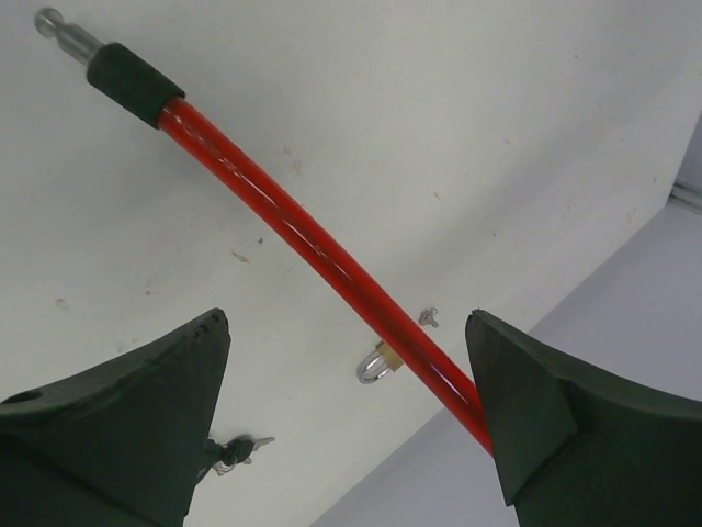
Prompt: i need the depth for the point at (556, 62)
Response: I'd estimate 13.6 in.

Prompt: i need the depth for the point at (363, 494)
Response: I'd estimate 24.7 in.

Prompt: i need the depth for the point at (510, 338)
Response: I'd estimate 4.4 in.

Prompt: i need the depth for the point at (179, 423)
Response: I'd estimate 4.1 in.

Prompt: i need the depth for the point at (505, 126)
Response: I'd estimate 13.9 in.

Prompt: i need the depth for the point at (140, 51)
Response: I'd estimate 7.2 in.

